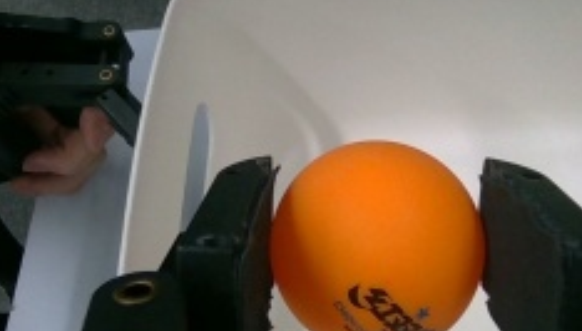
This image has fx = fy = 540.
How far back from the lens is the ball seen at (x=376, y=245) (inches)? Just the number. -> 3.2
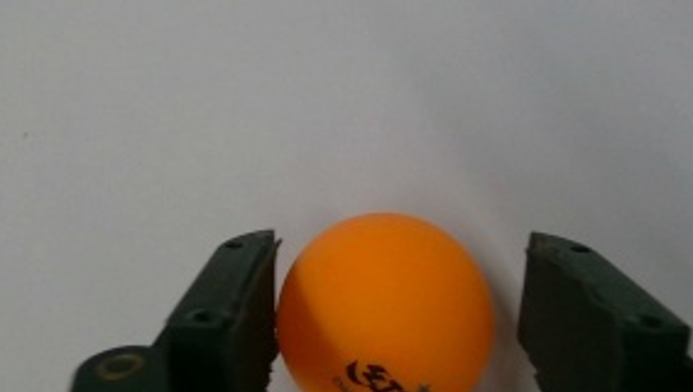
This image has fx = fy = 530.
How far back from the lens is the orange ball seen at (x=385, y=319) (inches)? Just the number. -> 3.2
